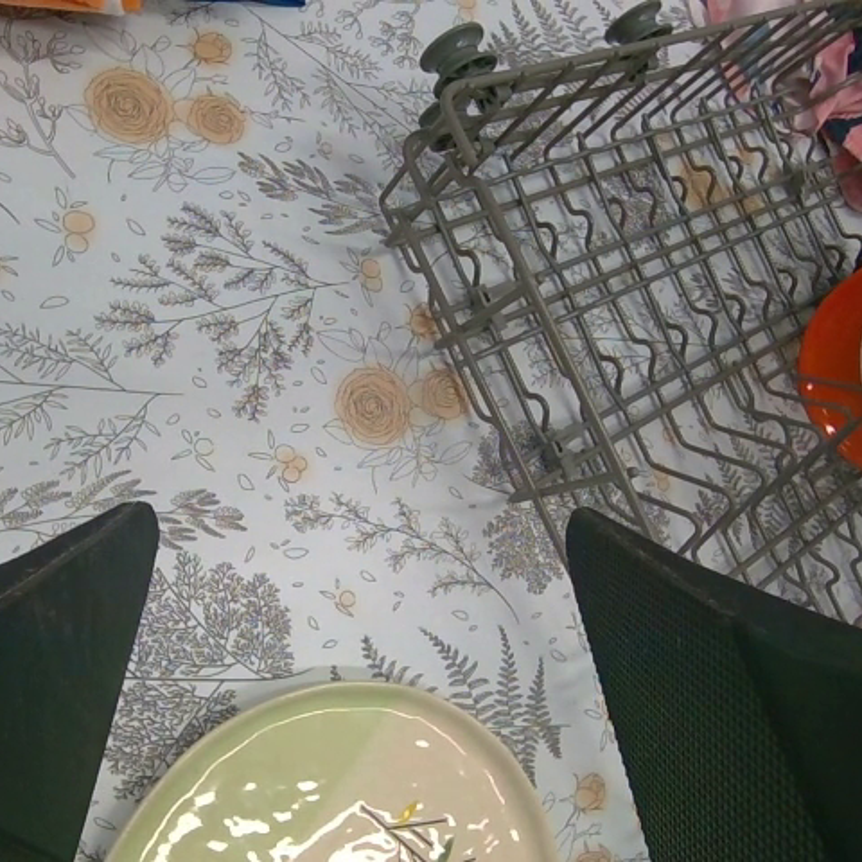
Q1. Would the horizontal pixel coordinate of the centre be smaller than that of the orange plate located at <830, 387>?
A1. yes

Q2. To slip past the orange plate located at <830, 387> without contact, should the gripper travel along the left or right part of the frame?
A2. left

